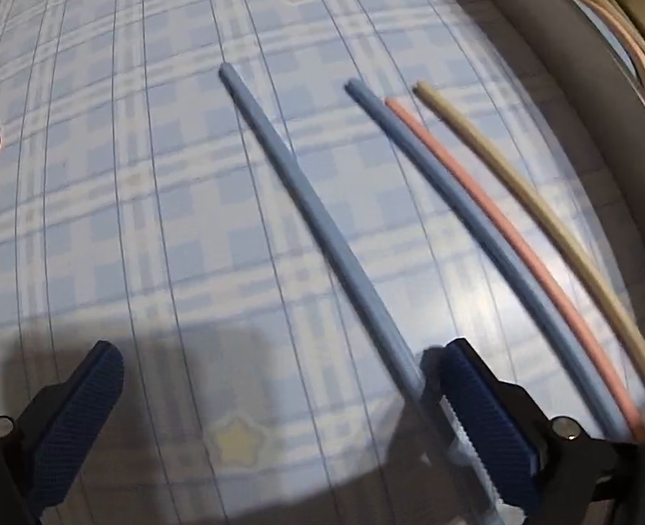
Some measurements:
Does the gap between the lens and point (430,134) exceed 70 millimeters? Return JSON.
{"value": true}

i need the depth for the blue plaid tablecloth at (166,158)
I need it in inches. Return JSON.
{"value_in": 5.3}

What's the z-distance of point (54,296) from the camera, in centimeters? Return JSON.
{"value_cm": 12.2}

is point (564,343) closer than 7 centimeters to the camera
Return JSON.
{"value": false}

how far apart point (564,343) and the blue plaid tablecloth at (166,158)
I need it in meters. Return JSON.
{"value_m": 0.158}

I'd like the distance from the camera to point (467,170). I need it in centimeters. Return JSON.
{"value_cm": 13.6}

